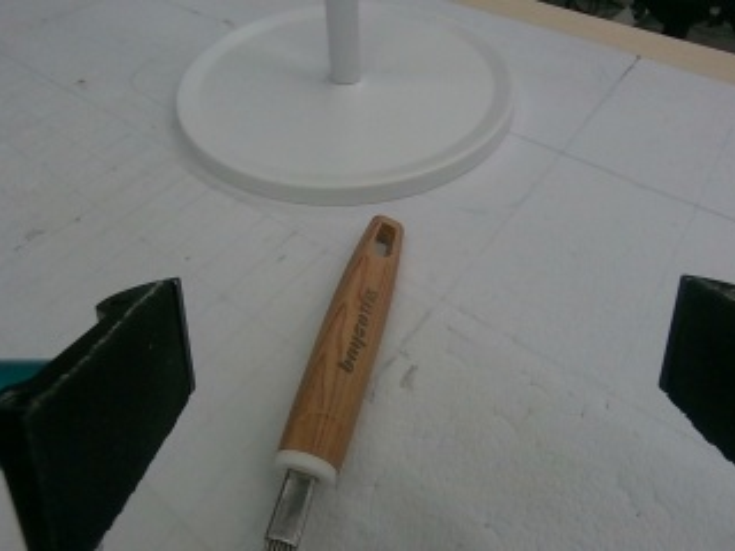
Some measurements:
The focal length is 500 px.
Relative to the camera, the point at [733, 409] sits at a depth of 7 centimetres.
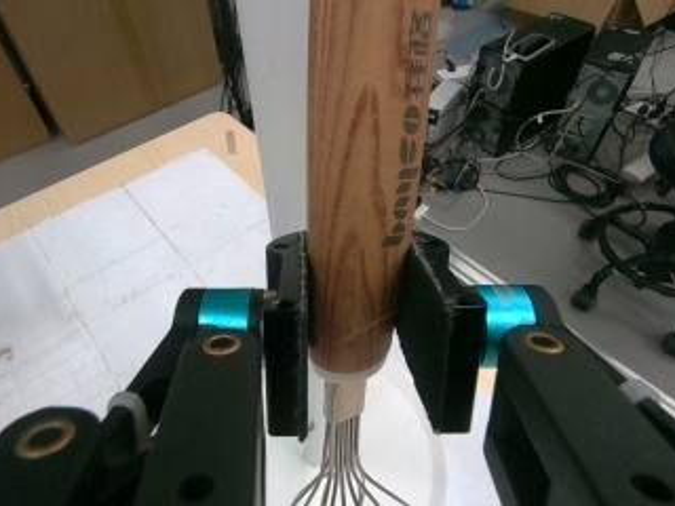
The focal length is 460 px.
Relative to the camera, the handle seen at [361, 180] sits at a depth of 8 centimetres.
